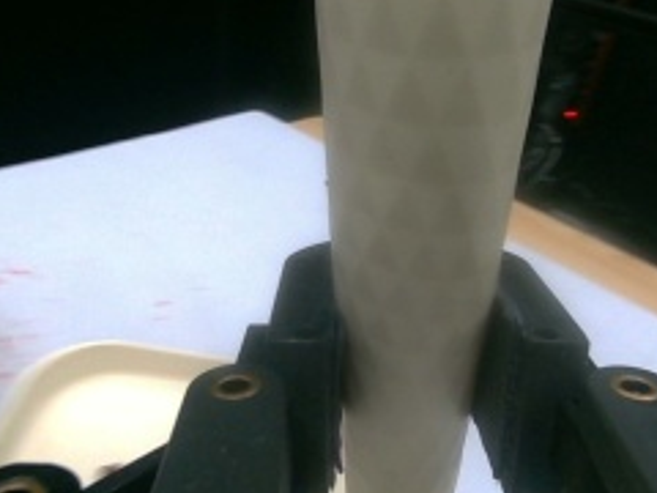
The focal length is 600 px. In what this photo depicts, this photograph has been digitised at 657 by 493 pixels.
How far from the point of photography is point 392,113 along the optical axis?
0.065 meters

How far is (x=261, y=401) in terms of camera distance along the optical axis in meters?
0.068

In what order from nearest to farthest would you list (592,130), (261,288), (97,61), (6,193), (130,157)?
(261,288)
(6,193)
(130,157)
(97,61)
(592,130)

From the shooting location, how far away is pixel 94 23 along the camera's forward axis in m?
1.121

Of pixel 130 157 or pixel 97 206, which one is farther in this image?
pixel 130 157

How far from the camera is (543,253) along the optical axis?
0.437 metres

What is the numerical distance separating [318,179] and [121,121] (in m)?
0.906

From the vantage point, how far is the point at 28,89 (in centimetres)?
108.1

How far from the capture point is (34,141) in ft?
3.693

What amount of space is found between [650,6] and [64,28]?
150.2cm

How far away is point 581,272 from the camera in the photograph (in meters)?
0.423

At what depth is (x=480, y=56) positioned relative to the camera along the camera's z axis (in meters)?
0.061

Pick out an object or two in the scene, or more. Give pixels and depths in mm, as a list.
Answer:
- brush (422, 154): 66 mm

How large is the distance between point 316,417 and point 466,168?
0.037 m

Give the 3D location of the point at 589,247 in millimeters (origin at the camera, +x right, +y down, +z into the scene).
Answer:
(204, 1, 456)

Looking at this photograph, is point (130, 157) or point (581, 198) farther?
point (581, 198)

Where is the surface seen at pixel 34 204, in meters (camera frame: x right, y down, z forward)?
(-0.186, -0.027, 0.386)

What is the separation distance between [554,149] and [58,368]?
1767 millimetres
